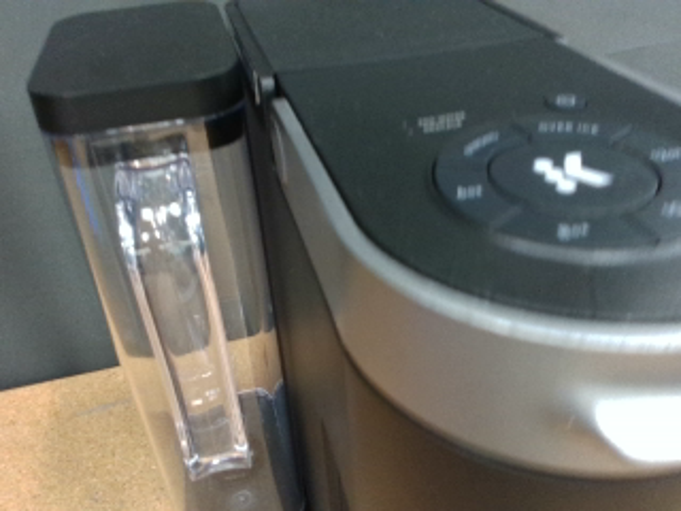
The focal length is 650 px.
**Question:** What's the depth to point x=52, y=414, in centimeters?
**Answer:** Point x=52, y=414 lies at roughly 51.2 centimeters from the camera.

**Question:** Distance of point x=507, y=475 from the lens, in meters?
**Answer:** In camera coordinates, point x=507, y=475 has a depth of 0.134 meters.

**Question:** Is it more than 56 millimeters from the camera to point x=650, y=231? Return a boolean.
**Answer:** True

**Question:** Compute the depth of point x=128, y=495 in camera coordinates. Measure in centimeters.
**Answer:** Point x=128, y=495 lies at roughly 44.8 centimeters from the camera.

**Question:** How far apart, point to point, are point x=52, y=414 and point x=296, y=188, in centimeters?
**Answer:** The straight-line distance between point x=52, y=414 and point x=296, y=188 is 41.4 centimeters.

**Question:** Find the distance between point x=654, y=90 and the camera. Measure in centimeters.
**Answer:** Measured from the camera, point x=654, y=90 is 20.1 centimeters away.

